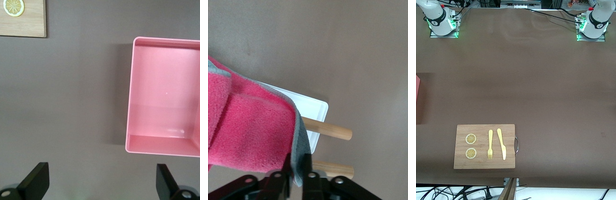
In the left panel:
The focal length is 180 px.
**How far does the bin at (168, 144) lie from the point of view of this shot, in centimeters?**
About 55.3 cm.

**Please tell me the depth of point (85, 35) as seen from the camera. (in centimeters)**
About 55.6 cm.

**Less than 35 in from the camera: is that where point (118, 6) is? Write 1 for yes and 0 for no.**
1

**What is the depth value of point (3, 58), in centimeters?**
About 60.7 cm.

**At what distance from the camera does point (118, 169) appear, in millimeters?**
About 656 mm.

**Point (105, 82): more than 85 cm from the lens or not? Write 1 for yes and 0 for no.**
0

